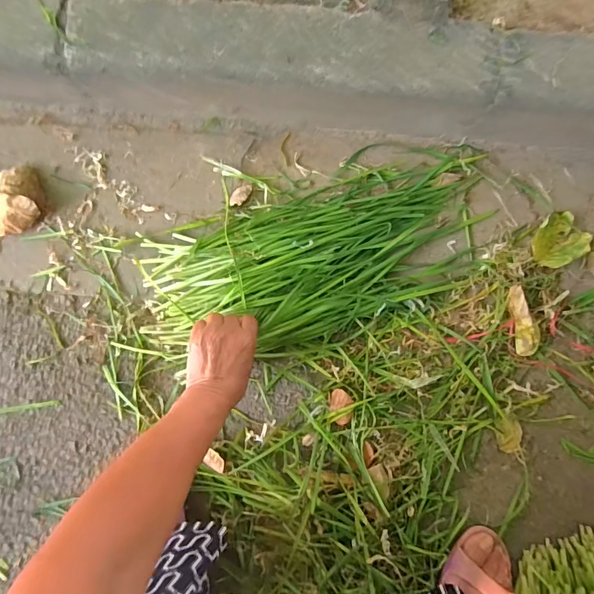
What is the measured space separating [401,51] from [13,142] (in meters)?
0.528

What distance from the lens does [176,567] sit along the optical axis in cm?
36.7

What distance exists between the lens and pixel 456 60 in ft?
1.552

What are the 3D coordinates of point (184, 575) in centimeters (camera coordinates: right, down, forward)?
(-9.7, 24.1, 35.2)

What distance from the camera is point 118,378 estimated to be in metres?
0.537

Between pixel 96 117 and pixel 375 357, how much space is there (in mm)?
508

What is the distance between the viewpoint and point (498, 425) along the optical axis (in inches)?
20.93

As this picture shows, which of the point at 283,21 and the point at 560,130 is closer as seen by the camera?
the point at 283,21

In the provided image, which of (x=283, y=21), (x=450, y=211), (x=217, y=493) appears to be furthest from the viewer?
(x=450, y=211)

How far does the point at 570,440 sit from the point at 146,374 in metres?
0.572

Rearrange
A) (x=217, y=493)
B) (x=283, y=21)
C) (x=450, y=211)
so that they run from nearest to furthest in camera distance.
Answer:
(x=283, y=21)
(x=217, y=493)
(x=450, y=211)

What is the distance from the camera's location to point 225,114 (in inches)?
21.82

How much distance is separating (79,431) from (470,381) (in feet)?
1.683

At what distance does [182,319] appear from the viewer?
1.728 feet

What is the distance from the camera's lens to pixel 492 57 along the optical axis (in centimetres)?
47.4

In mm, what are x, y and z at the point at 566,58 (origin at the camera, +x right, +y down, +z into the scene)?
(314, -279, 471)

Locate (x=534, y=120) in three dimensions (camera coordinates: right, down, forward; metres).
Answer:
(0.307, -0.228, 0.522)

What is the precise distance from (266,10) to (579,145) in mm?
457

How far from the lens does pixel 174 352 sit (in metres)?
0.538

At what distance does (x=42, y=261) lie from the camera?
548mm

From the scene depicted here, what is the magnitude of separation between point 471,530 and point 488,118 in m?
0.529

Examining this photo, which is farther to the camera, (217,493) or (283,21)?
(217,493)
